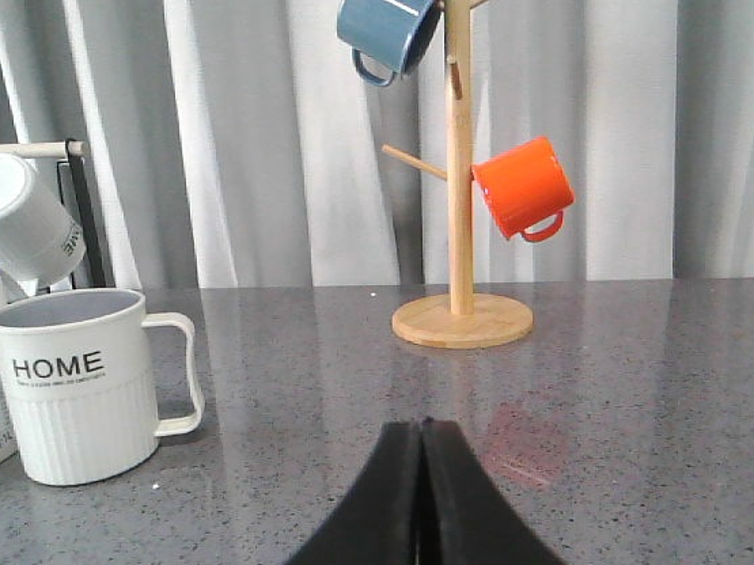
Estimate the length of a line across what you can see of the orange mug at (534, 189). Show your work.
Physical size ≈ 6.9 cm
Opposite edges: (489, 211), (565, 175)
Apparent size = √((565 − 489)² + (211 − 175)²) = 84 px
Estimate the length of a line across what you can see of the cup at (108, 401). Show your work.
Physical size ≈ 11.9 cm
Opposite edges: (81, 289), (126, 470)
Apparent size = √((126 − 81)² + (470 − 289)²) = 187 px
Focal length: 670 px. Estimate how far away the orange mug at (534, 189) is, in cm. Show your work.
Depth = focal length × physical size ÷ apparent size = 670 × 6.9 ÷ 84 = 55.0 cm
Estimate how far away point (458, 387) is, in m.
0.491
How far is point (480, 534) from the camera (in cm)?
7.6
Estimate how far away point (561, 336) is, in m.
0.584
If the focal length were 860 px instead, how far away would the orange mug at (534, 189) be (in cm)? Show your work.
Depth = focal length × physical size ÷ apparent size = 860 × 6.9 ÷ 84 = 70.6 cm
